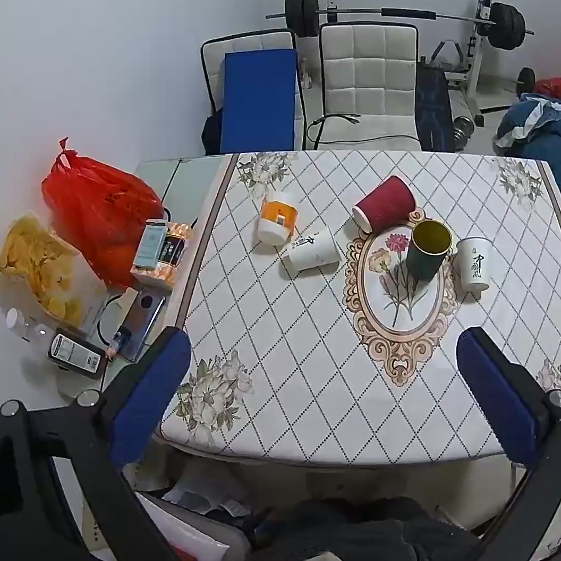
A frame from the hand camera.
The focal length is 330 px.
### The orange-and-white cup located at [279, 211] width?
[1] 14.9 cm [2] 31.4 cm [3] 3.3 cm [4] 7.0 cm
[4]

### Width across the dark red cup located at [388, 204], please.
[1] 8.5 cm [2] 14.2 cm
[1]

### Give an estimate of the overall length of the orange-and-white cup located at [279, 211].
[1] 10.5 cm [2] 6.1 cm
[1]

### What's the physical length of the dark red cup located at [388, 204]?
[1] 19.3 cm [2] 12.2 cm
[2]

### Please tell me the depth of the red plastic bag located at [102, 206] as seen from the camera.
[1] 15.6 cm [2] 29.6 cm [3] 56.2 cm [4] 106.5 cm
[3]

